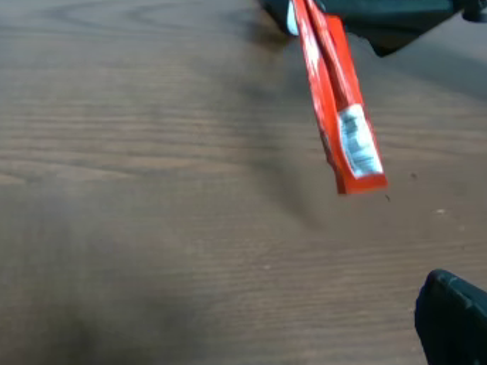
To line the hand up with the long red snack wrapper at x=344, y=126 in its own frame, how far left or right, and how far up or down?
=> Right 7.4cm / down 2.5cm.
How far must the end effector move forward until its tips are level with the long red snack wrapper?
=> 13.5cm.
